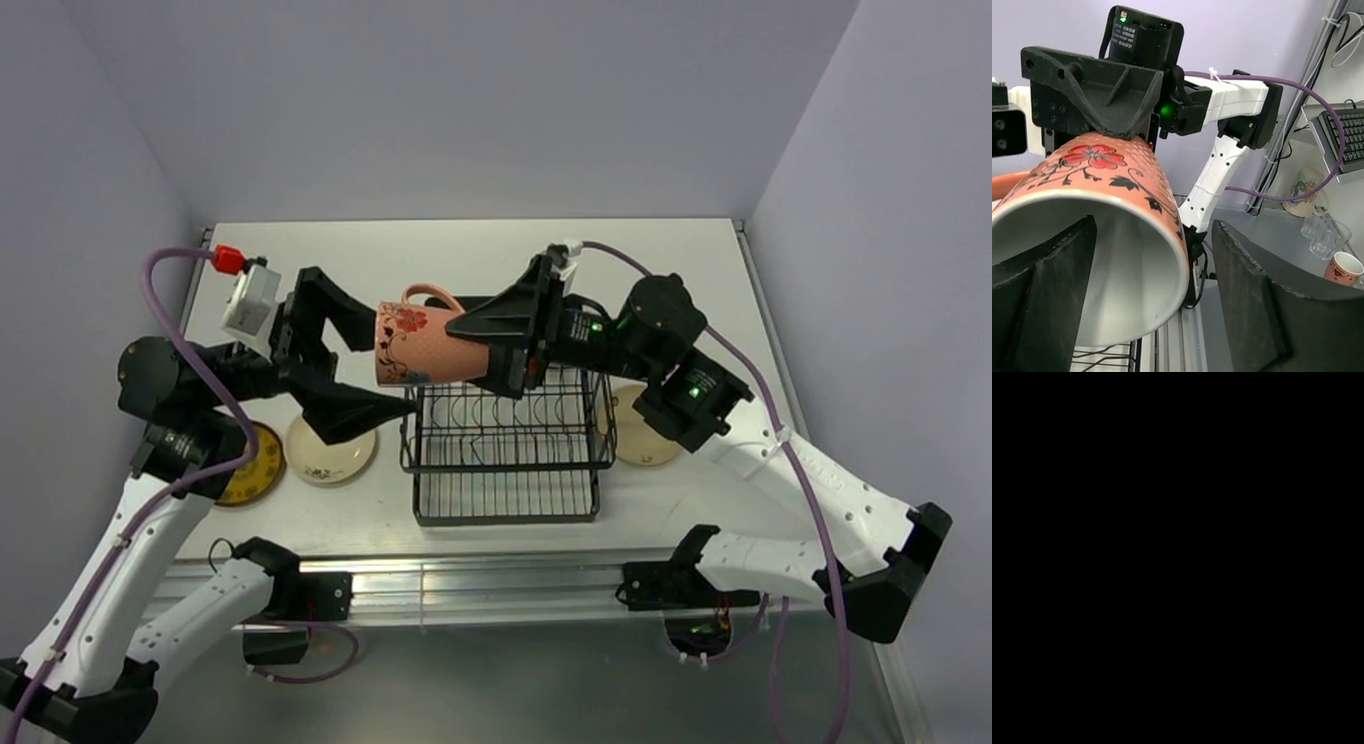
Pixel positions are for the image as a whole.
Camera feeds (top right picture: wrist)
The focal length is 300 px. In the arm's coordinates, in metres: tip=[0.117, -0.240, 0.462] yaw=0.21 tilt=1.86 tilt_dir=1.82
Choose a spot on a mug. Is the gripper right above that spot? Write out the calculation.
Mug: pixel (1113, 194)
Going straight down, the gripper lands at: (1153, 223)
Gap right in the picture ≈ -0.017 m
Gap up in the picture ≈ -0.035 m (as if seen from straight overhead; perspective puts the point's pixel above the landing spot)
Picture right, in the arm's axes = (cos(yaw), sin(yaw)) = (cos(0.21), sin(0.21)) = (0.978, 0.208)
Picture up, in the arm's axes = (-sin(yaw), cos(yaw)) = (-0.208, 0.978)
Move = gap right · picture right + gap up · picture up = -0.017 · (0.978, 0.208) + (-0.035) · (-0.208, 0.978) = (-0.009, -0.038) m
Goal = tip + move = (0.117, -0.240) + (-0.009, -0.038) = (0.108, -0.278) m
Distance to move = √((-0.009)² + (-0.038)²) = 0.039 m
Lined up (within 0.02 m)? 0.039 ≥ 0.02, so no
